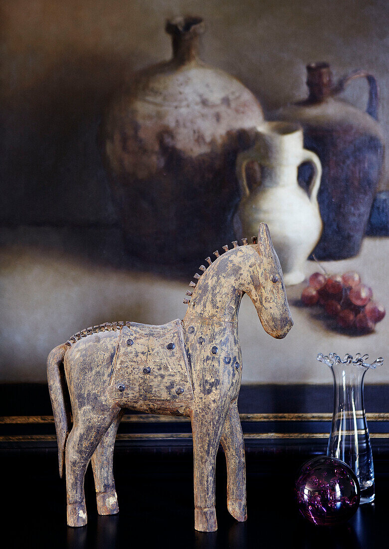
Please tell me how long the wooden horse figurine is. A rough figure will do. Approximately 42cm
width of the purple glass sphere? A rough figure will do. Approximately 9cm
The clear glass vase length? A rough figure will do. Approximately 22cm
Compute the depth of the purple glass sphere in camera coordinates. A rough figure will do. Approximately 102cm
